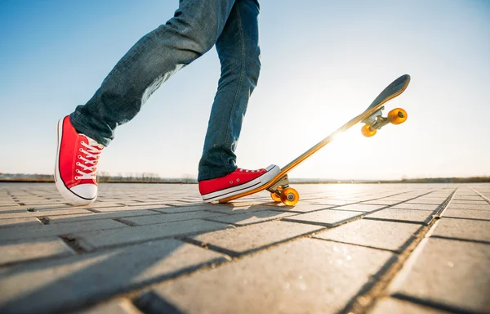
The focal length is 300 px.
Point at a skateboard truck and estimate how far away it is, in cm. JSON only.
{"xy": [382, 120], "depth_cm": 98.4}
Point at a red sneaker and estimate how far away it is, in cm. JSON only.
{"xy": [76, 164], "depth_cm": 78.2}
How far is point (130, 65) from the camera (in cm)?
68.6
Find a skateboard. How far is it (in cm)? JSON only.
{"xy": [367, 130], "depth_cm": 101.2}
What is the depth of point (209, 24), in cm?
74.7
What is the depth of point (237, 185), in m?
0.901
